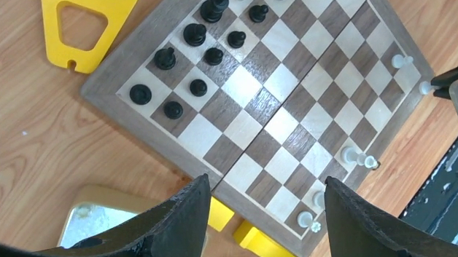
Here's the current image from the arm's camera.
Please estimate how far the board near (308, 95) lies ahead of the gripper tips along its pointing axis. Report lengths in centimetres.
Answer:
It's 17.1 cm.
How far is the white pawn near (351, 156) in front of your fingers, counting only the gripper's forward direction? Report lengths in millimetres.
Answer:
132 mm.
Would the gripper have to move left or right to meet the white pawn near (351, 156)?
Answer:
Right.
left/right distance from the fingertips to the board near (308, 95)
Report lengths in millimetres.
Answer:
I'd say 41 mm right.
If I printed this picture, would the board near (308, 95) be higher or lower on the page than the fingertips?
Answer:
The board near (308, 95) is higher in the picture.
